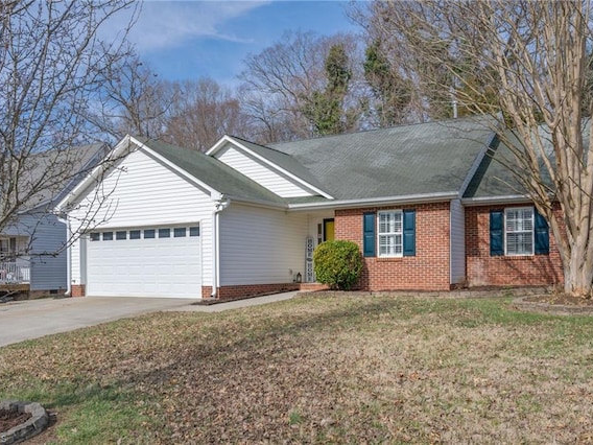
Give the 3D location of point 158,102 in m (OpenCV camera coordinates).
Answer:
(-8.36, -7.22, 33.84)

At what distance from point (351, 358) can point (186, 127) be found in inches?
1419

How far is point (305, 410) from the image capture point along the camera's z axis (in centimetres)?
564

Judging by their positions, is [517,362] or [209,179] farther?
[209,179]

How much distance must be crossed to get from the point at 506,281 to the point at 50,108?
45.7ft

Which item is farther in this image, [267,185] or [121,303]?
[267,185]

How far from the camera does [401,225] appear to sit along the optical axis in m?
16.2

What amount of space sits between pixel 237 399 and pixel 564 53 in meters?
9.62

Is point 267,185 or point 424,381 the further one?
point 267,185

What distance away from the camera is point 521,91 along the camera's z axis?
1221 centimetres

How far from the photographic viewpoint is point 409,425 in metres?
5.16

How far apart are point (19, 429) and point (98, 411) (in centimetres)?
87

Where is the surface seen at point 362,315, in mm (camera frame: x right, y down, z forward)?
(1310, 1847, 11078)

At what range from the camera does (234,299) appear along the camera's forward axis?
52.2ft

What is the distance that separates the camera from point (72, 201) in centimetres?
1884

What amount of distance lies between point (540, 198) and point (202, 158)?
444 inches

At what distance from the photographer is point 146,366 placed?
308 inches

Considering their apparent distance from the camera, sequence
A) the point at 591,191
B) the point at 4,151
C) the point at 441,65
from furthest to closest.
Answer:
the point at 441,65 > the point at 591,191 > the point at 4,151

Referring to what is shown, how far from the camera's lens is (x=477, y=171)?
17641 millimetres

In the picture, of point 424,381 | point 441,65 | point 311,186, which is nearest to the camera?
point 424,381

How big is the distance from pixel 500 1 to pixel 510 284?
26.0 ft

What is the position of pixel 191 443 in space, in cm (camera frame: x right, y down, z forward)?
(-93, 196, 498)

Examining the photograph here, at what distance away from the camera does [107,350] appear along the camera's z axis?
9.03 metres
